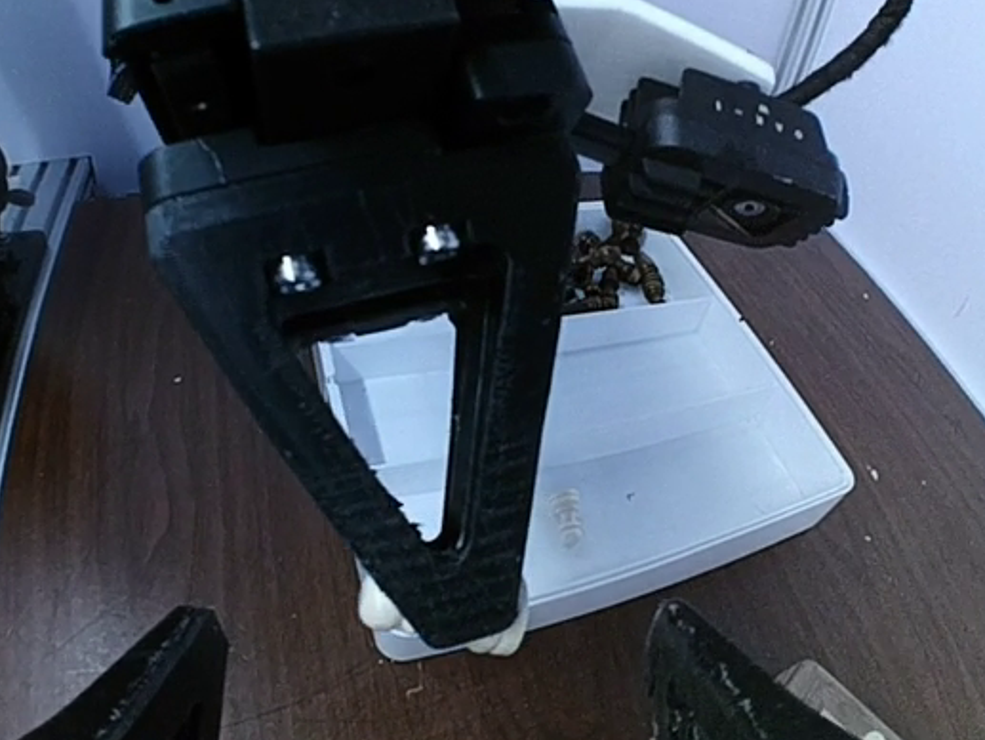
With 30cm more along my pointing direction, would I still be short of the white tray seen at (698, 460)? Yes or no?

No.

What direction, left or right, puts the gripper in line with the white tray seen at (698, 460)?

right

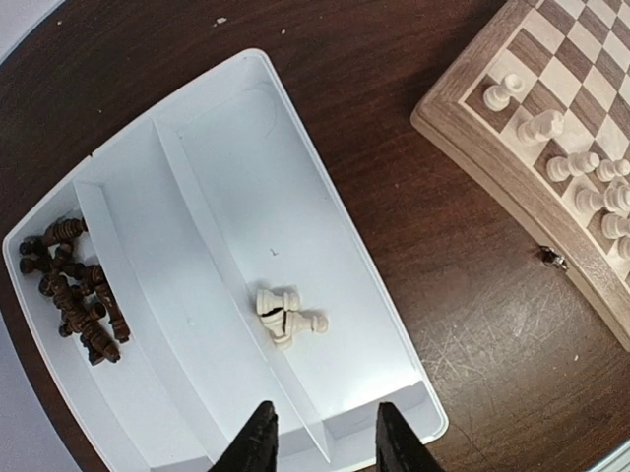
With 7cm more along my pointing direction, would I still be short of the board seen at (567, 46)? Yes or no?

Yes.

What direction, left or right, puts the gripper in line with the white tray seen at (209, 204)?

left

